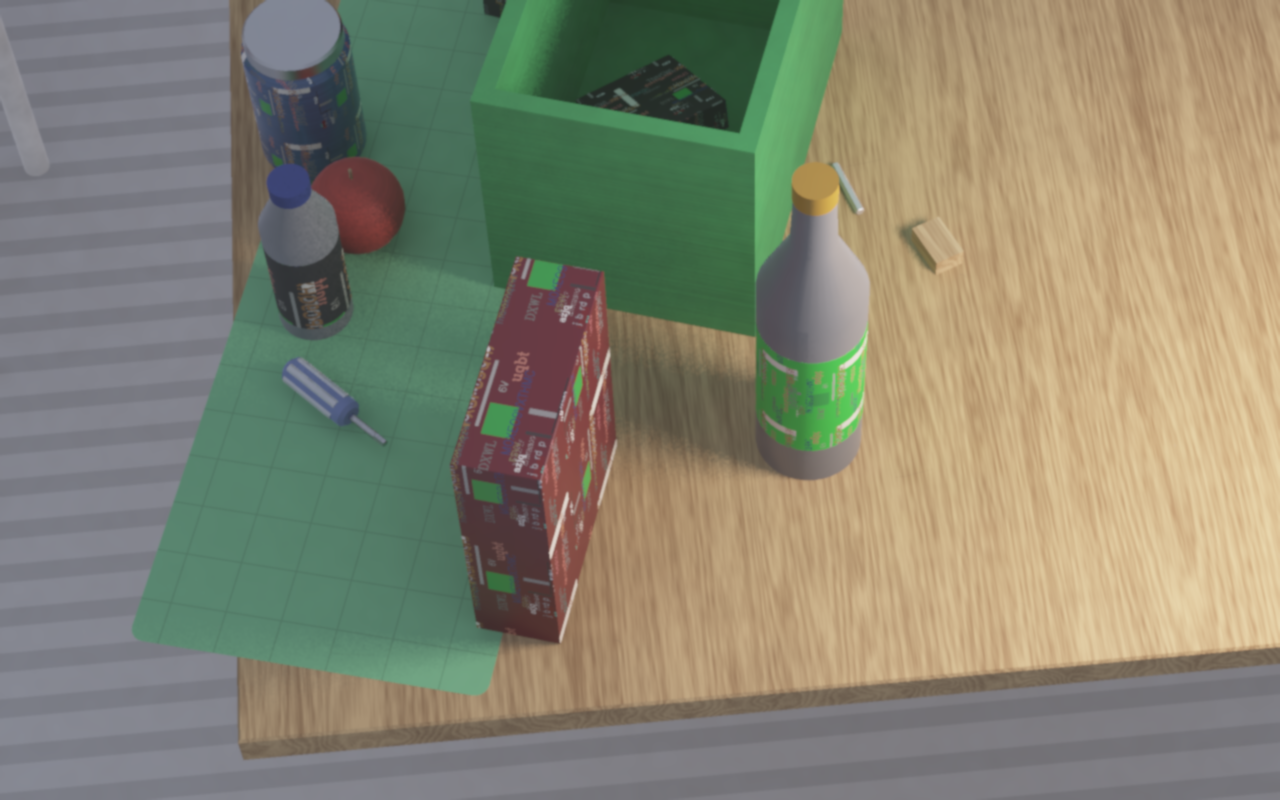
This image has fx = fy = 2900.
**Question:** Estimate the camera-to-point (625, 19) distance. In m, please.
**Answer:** 2.30

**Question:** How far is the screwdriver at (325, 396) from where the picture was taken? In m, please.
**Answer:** 2.09

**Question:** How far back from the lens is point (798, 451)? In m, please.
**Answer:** 2.04

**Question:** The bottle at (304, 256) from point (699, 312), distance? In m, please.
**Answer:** 0.29

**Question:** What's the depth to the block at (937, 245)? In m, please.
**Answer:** 2.16

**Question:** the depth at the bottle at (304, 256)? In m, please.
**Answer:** 2.06

